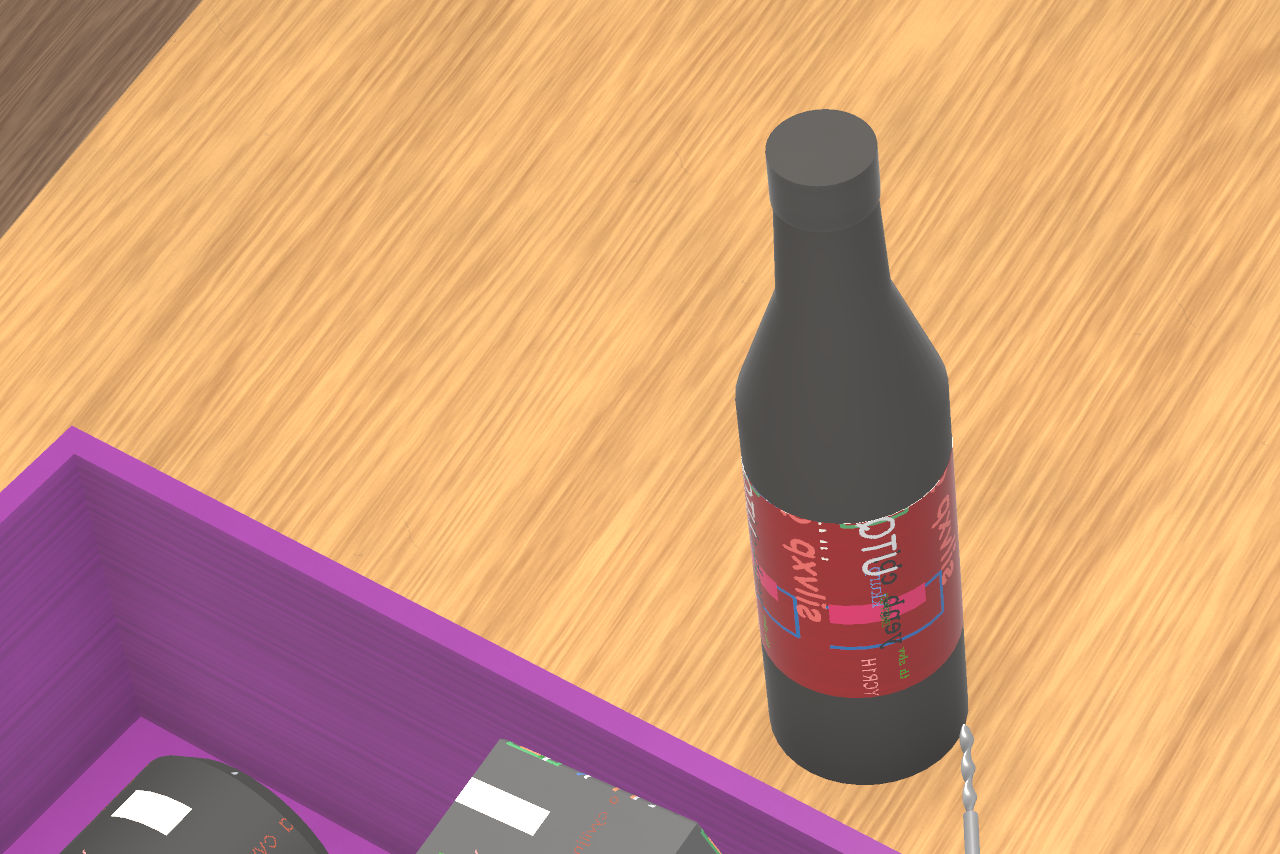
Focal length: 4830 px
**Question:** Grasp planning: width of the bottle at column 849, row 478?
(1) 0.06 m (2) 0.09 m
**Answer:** (1) 0.06 m

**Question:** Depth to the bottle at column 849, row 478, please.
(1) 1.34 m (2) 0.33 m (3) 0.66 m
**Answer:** (1) 1.34 m

